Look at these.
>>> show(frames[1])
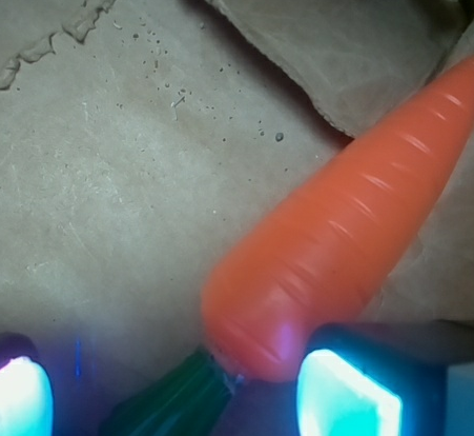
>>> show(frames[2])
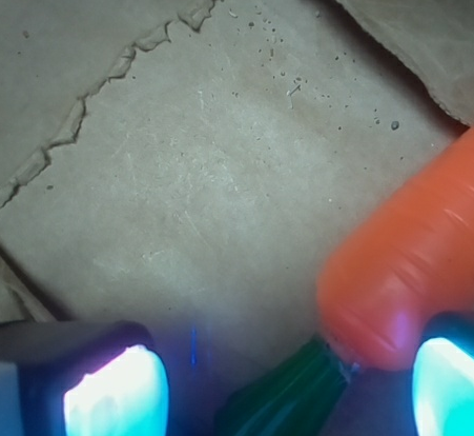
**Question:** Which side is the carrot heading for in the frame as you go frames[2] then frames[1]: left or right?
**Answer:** left

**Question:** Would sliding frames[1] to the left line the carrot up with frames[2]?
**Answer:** no

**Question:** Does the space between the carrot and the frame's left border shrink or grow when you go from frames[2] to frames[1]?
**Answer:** shrink

